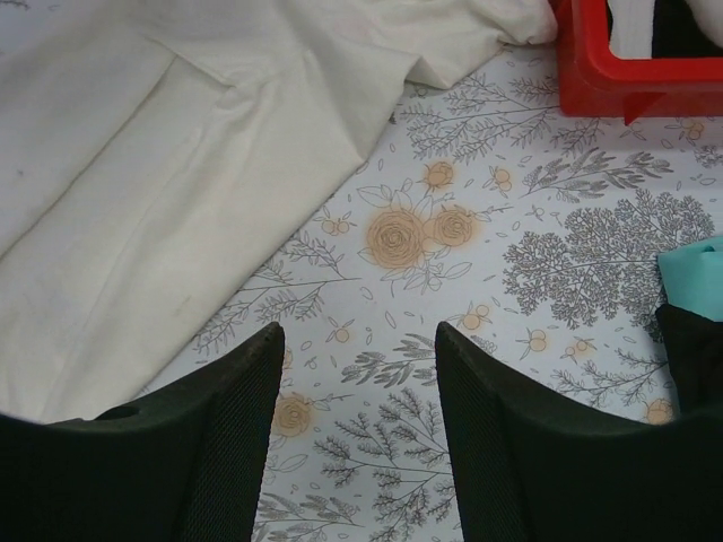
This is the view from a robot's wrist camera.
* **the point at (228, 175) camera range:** 32 centimeters
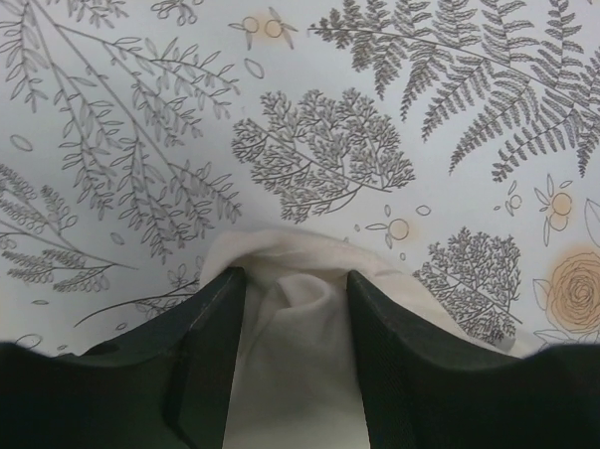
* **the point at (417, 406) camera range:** 6 centimeters
